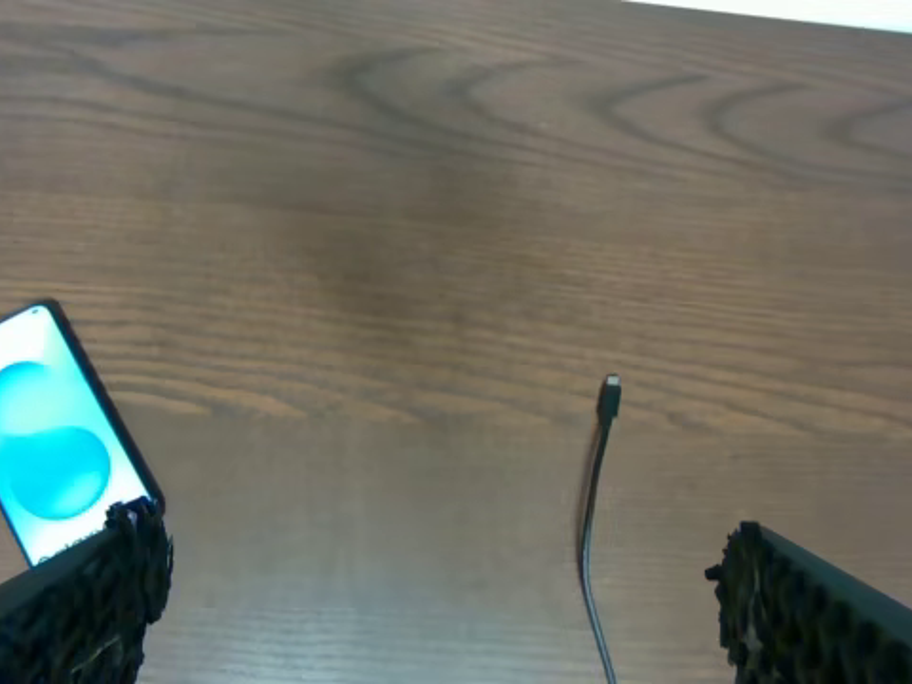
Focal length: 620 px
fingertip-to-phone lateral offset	left 9.4 in
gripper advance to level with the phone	9.2 in
